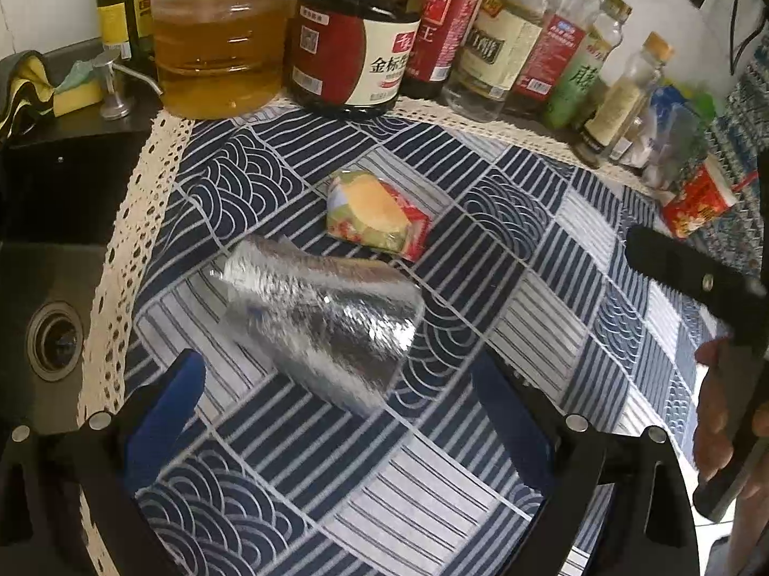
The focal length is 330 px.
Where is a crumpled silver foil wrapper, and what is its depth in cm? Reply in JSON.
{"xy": [323, 321], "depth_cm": 12.9}
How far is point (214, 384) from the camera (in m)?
0.154
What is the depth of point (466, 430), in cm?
16.3
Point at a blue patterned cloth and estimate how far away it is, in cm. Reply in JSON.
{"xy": [393, 493], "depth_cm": 14.2}
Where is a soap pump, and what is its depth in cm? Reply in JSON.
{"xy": [116, 85], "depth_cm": 21.1}
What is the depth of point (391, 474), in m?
0.147
